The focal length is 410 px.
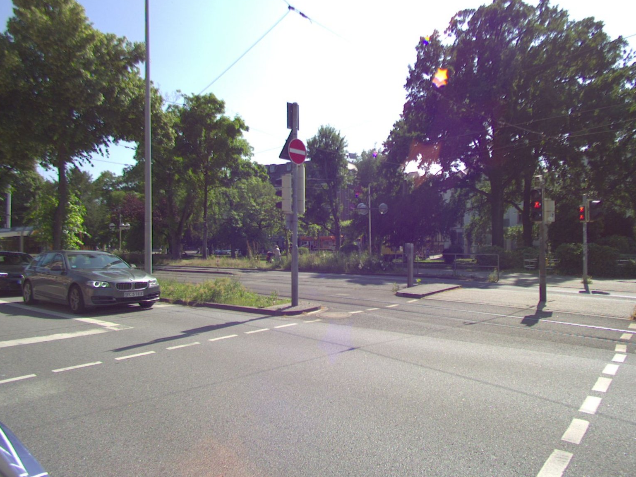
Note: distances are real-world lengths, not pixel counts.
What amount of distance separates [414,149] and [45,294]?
25.7 m

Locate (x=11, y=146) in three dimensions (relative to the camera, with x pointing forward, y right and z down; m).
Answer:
(20.42, -14.75, -4.30)

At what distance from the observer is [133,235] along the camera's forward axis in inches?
1940

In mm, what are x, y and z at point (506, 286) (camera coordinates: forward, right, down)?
(14301, 6628, 1650)

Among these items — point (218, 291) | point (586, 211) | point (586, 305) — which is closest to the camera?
point (586, 305)

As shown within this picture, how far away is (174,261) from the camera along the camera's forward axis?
121ft

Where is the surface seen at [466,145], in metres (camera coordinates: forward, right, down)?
(31.66, 11.60, -7.08)

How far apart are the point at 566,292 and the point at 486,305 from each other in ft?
14.5

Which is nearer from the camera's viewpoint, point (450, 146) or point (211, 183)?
point (450, 146)

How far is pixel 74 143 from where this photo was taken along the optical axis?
63.6ft

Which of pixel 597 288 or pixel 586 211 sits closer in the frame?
pixel 597 288

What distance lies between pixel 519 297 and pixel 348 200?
4364 cm

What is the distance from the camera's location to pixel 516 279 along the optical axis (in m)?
16.9

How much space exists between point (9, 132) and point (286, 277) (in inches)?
508

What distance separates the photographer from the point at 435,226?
28468 millimetres

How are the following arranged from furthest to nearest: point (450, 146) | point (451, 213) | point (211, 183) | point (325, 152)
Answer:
point (325, 152), point (211, 183), point (450, 146), point (451, 213)

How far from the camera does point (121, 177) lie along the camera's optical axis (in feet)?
251

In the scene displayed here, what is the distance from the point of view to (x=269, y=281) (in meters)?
18.1

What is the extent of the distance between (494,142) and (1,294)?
30.1 meters

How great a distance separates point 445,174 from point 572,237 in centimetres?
1499

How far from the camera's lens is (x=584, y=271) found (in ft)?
57.0

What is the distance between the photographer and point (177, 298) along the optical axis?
453 inches

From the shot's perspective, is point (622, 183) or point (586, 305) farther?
point (622, 183)
